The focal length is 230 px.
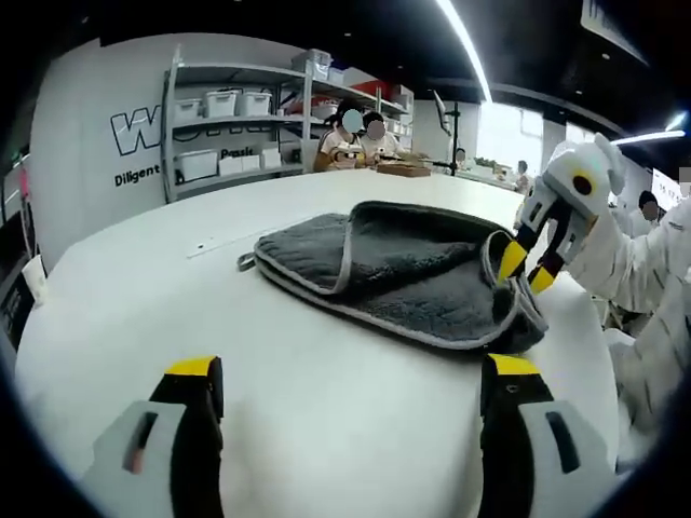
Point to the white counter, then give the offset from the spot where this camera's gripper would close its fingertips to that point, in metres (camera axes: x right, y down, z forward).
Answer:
(162,291), offset (-0.229, -0.010, 0.085)

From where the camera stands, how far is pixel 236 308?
0.204 meters

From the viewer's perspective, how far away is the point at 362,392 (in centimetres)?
13.5

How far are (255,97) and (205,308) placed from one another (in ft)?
7.463

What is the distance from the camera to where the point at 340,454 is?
0.306ft

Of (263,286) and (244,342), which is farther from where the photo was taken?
(263,286)

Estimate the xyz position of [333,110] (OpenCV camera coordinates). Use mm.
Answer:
(-221, -1948, 2534)

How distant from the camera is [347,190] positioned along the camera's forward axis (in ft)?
2.460

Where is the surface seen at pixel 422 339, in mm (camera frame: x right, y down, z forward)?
(56, 62, 163)

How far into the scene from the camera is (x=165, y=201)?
176.2 centimetres

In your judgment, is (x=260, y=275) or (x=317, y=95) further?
(x=317, y=95)

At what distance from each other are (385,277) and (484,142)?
5860 millimetres

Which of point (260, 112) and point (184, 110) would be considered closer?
point (184, 110)

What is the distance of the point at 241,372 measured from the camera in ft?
0.457

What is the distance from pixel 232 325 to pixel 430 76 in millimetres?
5537

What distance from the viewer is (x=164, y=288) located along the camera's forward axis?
0.216m

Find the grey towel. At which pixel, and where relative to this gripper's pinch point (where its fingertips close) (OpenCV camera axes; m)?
(405,269), offset (0.055, -0.041, 0.086)

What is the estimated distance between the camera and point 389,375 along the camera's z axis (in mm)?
148

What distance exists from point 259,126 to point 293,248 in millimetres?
2914
